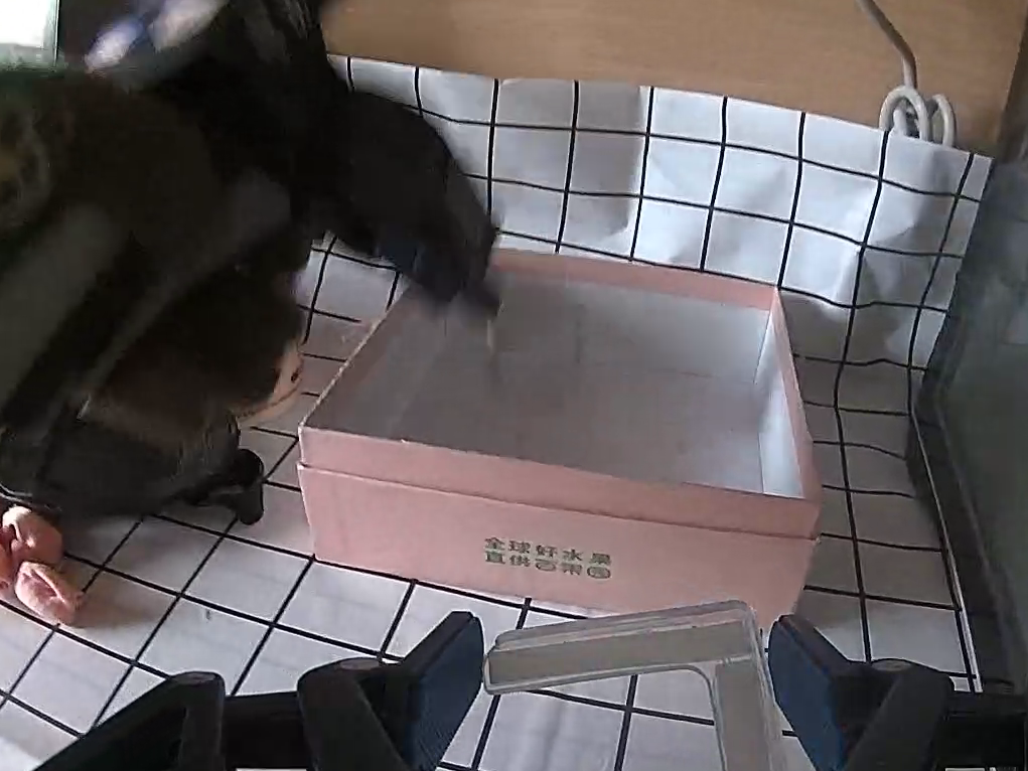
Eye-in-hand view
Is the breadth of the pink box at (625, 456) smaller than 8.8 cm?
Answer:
No.
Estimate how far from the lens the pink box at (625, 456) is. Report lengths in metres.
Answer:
The pink box at (625, 456) sits about 0.379 m away.
